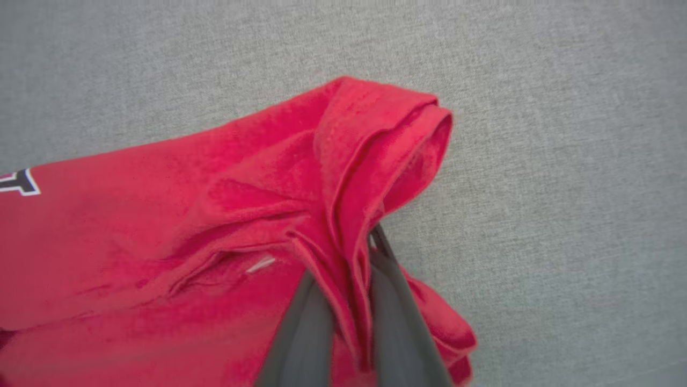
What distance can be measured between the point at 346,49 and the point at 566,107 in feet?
0.394

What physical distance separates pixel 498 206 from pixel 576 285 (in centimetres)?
5.4

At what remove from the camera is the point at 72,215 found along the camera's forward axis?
0.136 m

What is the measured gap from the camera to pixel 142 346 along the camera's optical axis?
13.1cm

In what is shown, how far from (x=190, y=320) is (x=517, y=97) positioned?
7.94 inches

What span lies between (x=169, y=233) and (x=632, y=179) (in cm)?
23.6

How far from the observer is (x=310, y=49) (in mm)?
147

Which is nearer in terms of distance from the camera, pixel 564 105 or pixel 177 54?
pixel 564 105

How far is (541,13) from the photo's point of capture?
0.457ft

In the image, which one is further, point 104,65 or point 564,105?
point 104,65

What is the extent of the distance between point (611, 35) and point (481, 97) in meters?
0.084

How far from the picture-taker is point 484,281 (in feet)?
0.430

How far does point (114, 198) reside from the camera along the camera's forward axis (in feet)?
0.437

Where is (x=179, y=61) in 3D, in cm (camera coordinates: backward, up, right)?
(-15.4, 7.8, -9.7)

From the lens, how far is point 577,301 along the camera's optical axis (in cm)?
12.5

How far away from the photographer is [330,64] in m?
0.144

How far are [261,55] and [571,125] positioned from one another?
17.1 cm

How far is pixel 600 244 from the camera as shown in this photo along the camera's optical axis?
0.126 m

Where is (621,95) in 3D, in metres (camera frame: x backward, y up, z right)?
(-0.131, 0.051, 0.148)

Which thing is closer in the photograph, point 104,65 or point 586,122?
point 586,122

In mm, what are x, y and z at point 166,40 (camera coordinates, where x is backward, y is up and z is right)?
(-157, 93, -107)
